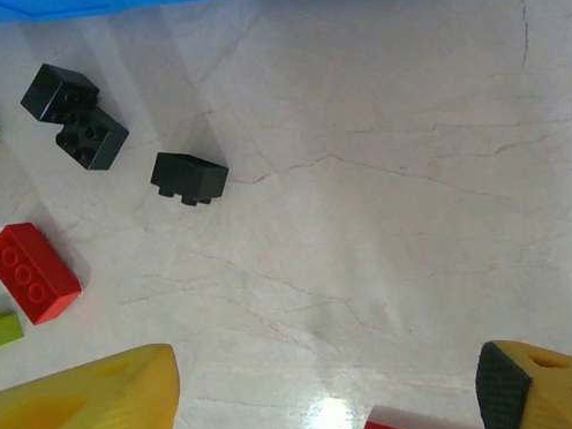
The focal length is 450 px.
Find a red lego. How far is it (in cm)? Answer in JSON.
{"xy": [22, 257], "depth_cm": 30.4}
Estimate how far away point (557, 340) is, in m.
0.238
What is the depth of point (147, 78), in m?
0.296
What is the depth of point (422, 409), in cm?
25.9
